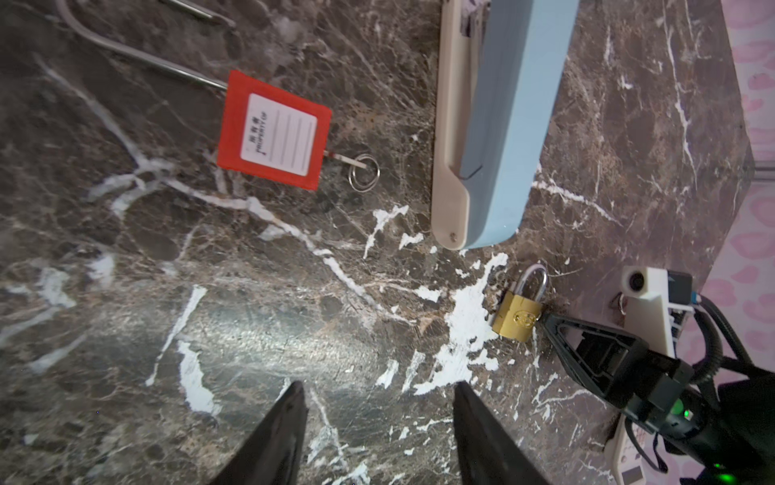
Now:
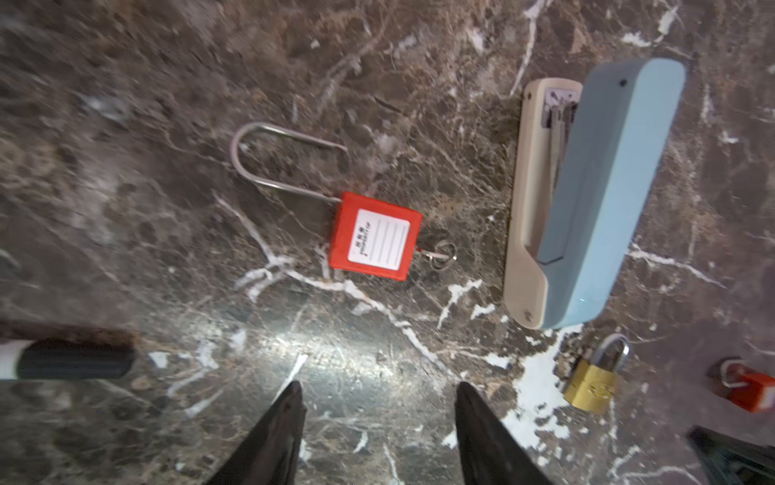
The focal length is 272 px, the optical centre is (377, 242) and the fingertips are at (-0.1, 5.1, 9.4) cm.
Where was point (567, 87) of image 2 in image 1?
out of view
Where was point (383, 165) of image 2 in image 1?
[286, 56]
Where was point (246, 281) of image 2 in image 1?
[105, 190]
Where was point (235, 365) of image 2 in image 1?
[102, 302]
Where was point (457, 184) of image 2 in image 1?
[376, 93]
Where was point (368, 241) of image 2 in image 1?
[265, 135]
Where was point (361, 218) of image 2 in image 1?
[254, 105]
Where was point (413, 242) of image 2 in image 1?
[323, 146]
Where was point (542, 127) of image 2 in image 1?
[461, 35]
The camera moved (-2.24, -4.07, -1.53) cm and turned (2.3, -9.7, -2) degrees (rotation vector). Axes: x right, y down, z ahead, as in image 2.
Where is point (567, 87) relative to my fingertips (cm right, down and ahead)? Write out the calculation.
Match in image 1: out of view, so can't triangulate
Depth ≈ 17.1 cm
Right of the camera ≈ 12.1 cm
Down from the camera ≈ -9.1 cm
From the fingertips = (right, down, depth) - fingertips = (12.1, -9.1, 17.1) - (-0.1, 5.1, 9.4) = (12.2, -14.2, 7.7) cm
Would closing now pinch that exact spot? no
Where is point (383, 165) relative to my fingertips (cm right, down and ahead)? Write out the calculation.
Match in image 1: (286, 56)
Lens distortion: small
Corrected for the turn = (286, 56) rotated by (-2.3, 9.7, 2) degrees = (342, 76)
Parallax in y = 76 - 165 = -89 px
Pixels from centre = 76 - 242 = -166 px
Depth = (focal length * move down - pixels from centre * move ahead) / parallax = (272 * (-4.07) - (-166) * (-1.53)) / (-89) = (-1107.04 - 253.98) / (-89) = -1361.02 / (-89) = 15.3 cm
Right of the camera ≈ 0.4 cm
Down from the camera ≈ -4.1 cm
From the fingertips = (right, down, depth) - fingertips = (0.4, -4.1, 15.3) - (-0.1, 5.1, 9.4) = (0.5, -9.2, 5.9) cm
Would closing now pinch that exact spot? no
